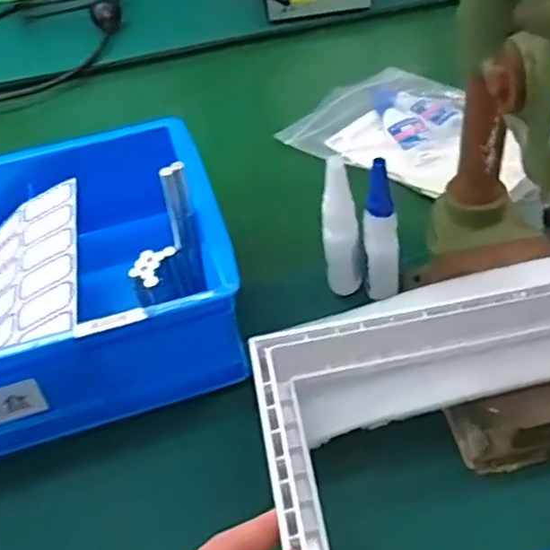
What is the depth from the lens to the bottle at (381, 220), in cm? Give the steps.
Edge pixels: (379, 158), (383, 299)
Real size across the view ≈ 9.5 cm
Size in pixels = √((383 − 379)² + (299 − 158)²) = 141 px
Focal length ≈ 710 px
Depth = focal length × real size / size in pixels = 710 × 9.5 / 141 = 47.8 cm
